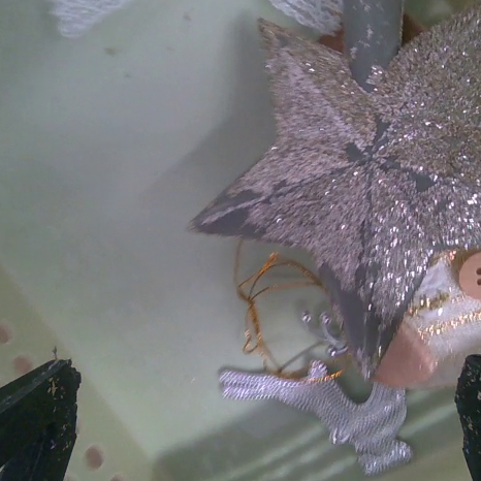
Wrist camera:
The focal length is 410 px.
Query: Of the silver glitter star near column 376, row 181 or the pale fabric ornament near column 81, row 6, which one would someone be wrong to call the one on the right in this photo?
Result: The pale fabric ornament.
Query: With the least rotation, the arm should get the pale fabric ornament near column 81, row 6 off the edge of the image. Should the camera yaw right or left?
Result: Right.
